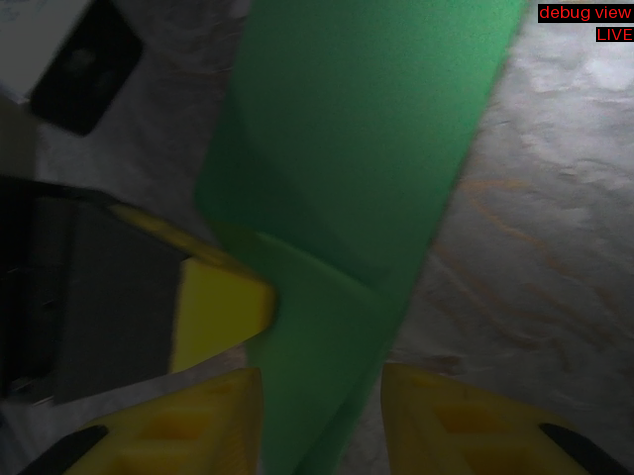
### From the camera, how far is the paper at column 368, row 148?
12.5 centimetres.

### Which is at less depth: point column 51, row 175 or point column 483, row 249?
Point column 483, row 249.

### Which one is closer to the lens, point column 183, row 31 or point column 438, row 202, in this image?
Point column 438, row 202.

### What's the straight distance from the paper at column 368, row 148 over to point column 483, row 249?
4.7 centimetres.

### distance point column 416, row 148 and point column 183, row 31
13.0 centimetres.

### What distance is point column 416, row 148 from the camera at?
11.6 centimetres.

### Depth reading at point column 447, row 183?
11.1 centimetres.

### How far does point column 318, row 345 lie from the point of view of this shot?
13.4 centimetres.

